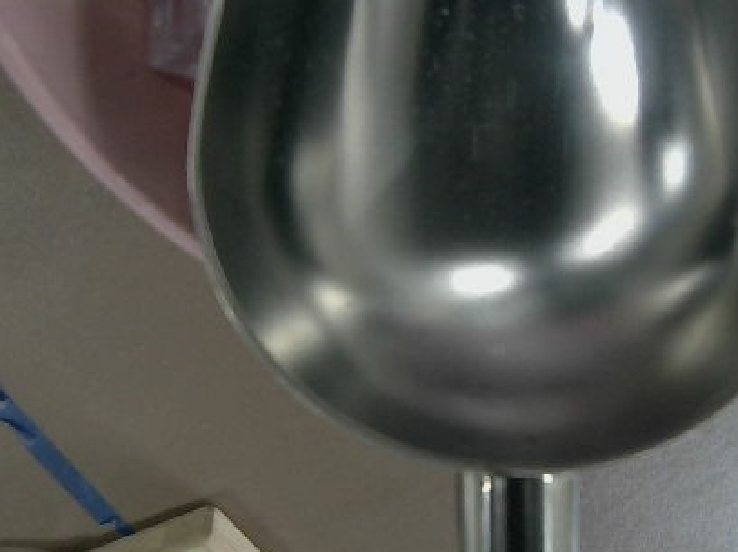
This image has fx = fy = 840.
- Is the surface at (99, 242) further away from the camera than the surface at (571, 371)? (yes/no)
- yes
- Of the surface at (664, 454) and the surface at (189, 276), which lies nearer to the camera?
- the surface at (189, 276)
- Between the surface at (189, 276) and the surface at (279, 289), how far is it?
- 16.2cm
- How far does the surface at (571, 371) sit from the surface at (718, 325)?
- 2.2cm
- please estimate depth for the surface at (718, 325)
- 11.6cm
